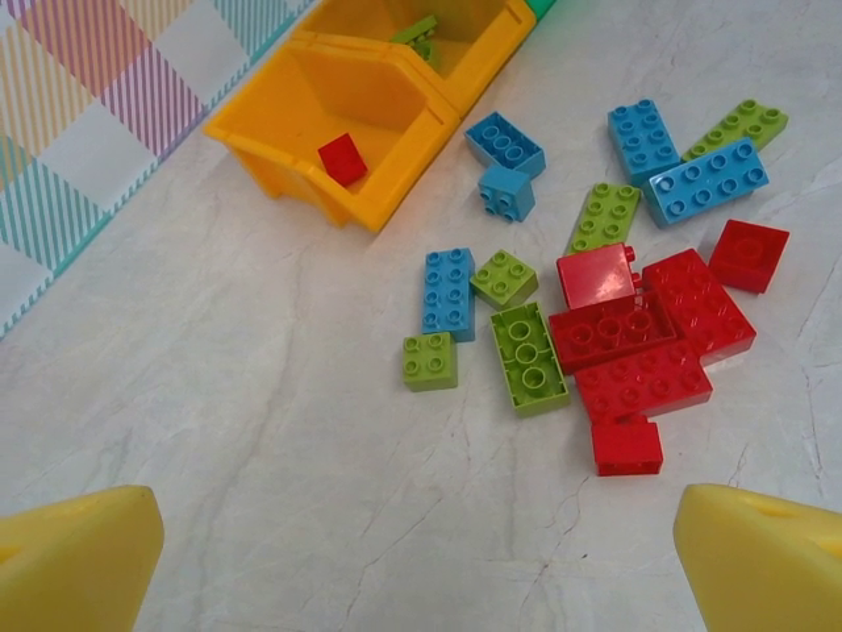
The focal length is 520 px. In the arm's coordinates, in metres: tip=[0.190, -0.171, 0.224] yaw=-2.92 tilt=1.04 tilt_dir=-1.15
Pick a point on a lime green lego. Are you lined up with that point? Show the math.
Lime green lego: pixel (540, 391)
Where the gripper would land if it went straight down: (552, 591)
Error right in the picture ~ 0.010 m, after correcting for the viewing angle (in raw pixels, the point is left of the landing spot)
Error up in the picture ~ 0.101 m
Picture right, in the arm's axes = (cos(yaw), sin(yaw)) = (cos(-2.92), sin(-2.92)) = (-0.976, -0.220)
Picture up, in the arm's axes = (-sin(yaw), cos(yaw)) = (0.220, -0.976)
Move = error right * picture right + error up * picture up = 0.010 * (-0.976, -0.220) + 0.101 * (0.220, -0.976) = (0.012, -0.101) m
New position = tip + move = (0.190, -0.171) + (0.012, -0.101) = (0.202, -0.272) m
Length of the move = sqrt(0.012**2 + (-0.101)**2) = 0.102 m
Lined up (within 0.02 m)? 0.102 >= 0.02, so no
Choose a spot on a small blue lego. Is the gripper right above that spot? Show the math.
Small blue lego: pixel (641, 138)
Where the gripper would land if it went straight down: (552, 591)
Error right in the picture ~ 0.103 m
Error up in the picture ~ 0.271 m
Picture right, in the arm's axes = (cos(yaw), sin(yaw)) = (cos(-2.92), sin(-2.92)) = (-0.976, -0.220)
Picture up, in the arm's axes = (-sin(yaw), cos(yaw)) = (0.220, -0.976)
Move = error right * picture right + error up * picture up = 0.103 * (-0.976, -0.220) + 0.271 * (0.220, -0.976) = (-0.041, -0.287) m
New position = tip + move = (0.190, -0.171) + (-0.041, -0.287) = (0.149, -0.458) m
Length of the move = sqrt((-0.041)**2 + (-0.287)**2) = 0.290 m
Lined up (within 0.02 m)? 0.290 >= 0.02, so no
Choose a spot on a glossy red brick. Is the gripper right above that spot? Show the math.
Glossy red brick: pixel (750, 249)
Where the gripper would land if it went straight down: (552, 591)
Error right in the picture ~ 0.138 m
Error up in the picture ~ 0.166 m
Picture right, in the arm's axes = (cos(yaw), sin(yaw)) = (cos(-2.92), sin(-2.92)) = (-0.976, -0.220)
Picture up, in the arm's axes = (-sin(yaw), cos(yaw)) = (0.220, -0.976)
Move = error right * picture right + error up * picture up = 0.138 * (-0.976, -0.220) + 0.166 * (0.220, -0.976) = (-0.098, -0.192) m
New position = tip + move = (0.190, -0.171) + (-0.098, -0.192) = (0.092, -0.363) m
Length of the move = sqrt((-0.098)**2 + (-0.192)**2) = 0.216 m
Lined up (within 0.02 m)? 0.216 >= 0.02, so no
